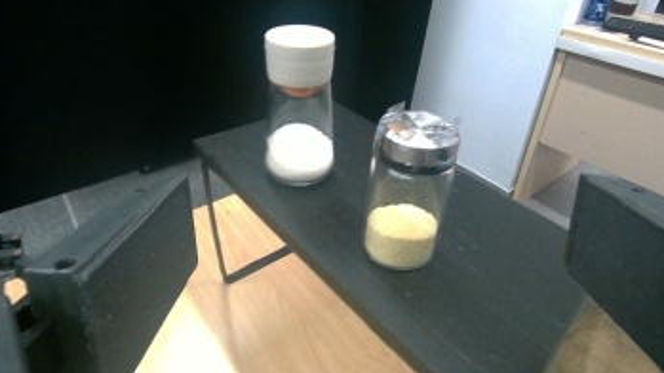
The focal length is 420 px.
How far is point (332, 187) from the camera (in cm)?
38.9
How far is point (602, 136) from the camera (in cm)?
140.6
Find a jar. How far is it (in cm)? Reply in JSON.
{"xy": [301, 44], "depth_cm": 31.5}
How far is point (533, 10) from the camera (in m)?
1.440
